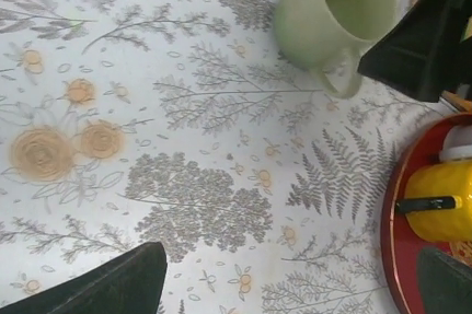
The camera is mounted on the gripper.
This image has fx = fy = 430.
the pale green ceramic mug at <325, 7> side relative to gripper (left/right) = Right.
Euclidean distance to the red tray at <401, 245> from fingertips = 0.349 m.
the yellow mug at <457, 199> horizontal side vs hand = Right.
